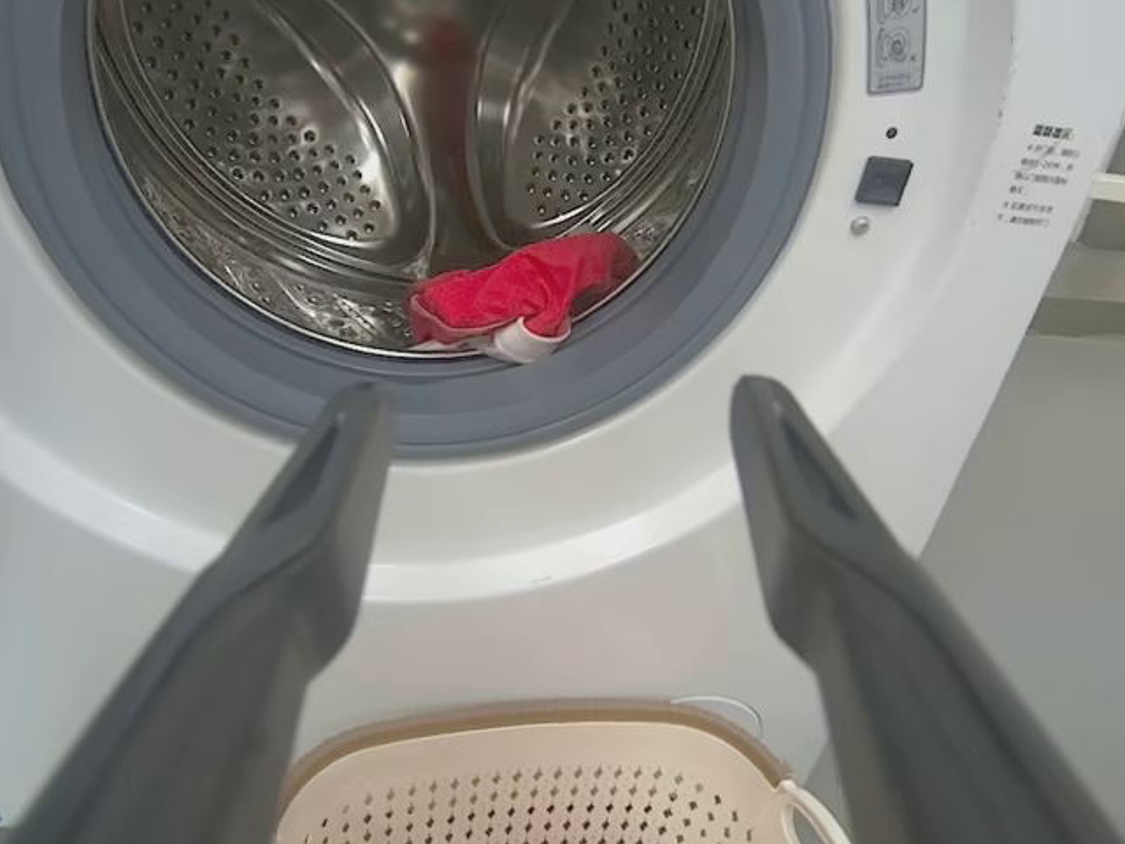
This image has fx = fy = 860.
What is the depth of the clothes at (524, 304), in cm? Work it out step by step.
True size ≈ 13.5 cm
Opposite edges: (416, 341), (637, 267)
Size in pixels = √((637 − 416)² + (341 − 267)²) = 233 px
Depth = focal length × true size ÷ size in pixels = 860 × 13.5 ÷ 233 = 49.8 cm
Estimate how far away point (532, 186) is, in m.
0.75
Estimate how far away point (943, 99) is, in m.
0.38
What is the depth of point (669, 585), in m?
0.48
